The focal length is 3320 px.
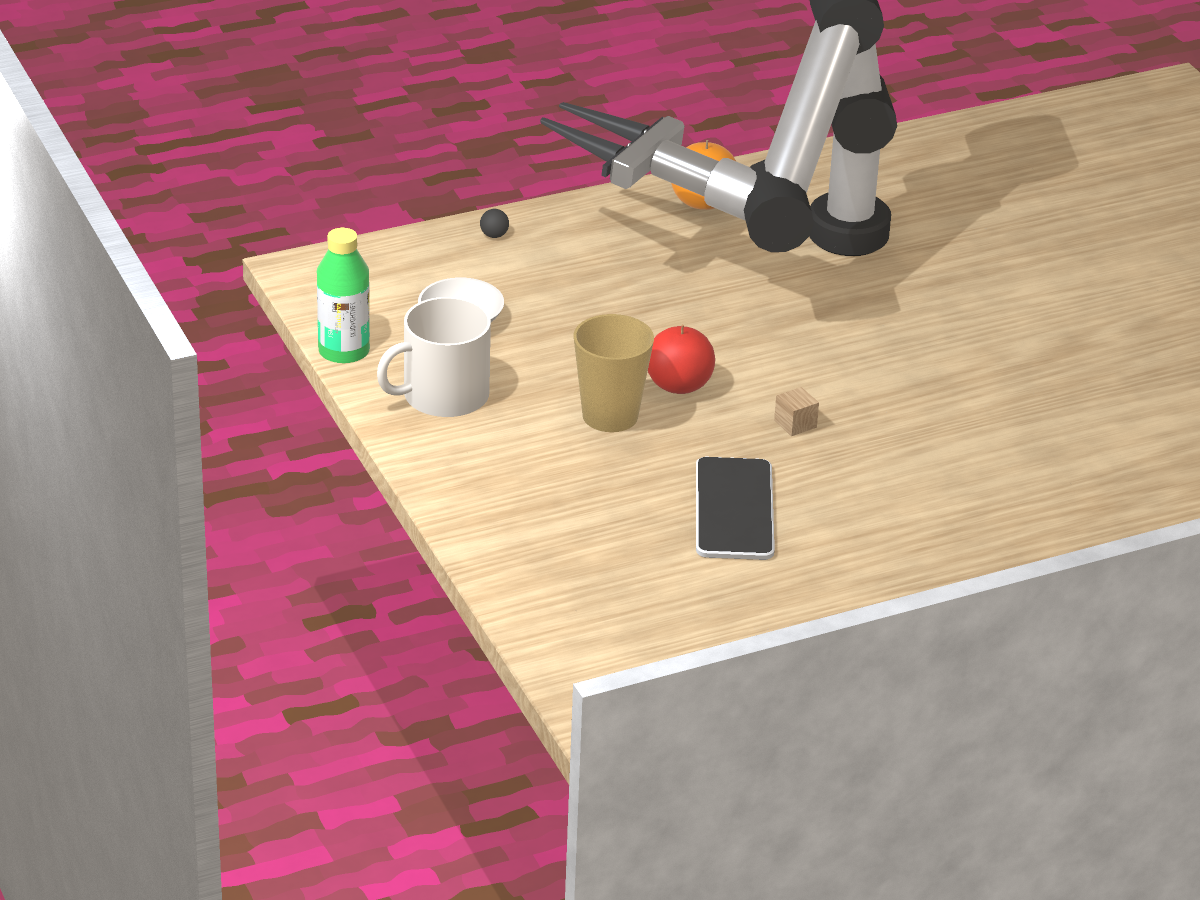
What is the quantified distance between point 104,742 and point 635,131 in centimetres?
91.7

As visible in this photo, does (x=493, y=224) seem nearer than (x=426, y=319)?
No

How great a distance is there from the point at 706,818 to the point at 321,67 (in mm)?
2540

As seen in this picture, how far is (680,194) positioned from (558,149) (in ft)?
4.796

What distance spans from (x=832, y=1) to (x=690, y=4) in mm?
2074

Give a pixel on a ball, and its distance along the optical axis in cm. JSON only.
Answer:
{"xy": [494, 223], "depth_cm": 362.2}

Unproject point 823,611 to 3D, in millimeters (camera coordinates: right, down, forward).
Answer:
(211, 153, 3137)

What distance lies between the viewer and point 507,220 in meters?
3.632

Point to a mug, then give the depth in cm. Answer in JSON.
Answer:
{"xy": [443, 357], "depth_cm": 332.7}

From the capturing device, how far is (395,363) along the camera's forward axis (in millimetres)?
3444

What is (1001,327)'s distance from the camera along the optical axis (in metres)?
3.536

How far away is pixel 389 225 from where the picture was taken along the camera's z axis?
4.932m

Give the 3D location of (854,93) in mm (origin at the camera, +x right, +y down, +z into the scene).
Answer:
(271, -380, 3534)

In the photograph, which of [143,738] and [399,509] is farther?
[399,509]

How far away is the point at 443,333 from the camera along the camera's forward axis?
3411mm

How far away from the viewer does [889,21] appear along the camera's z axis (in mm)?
5488

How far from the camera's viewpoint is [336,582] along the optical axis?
4244mm

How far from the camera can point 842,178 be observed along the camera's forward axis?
3.602m
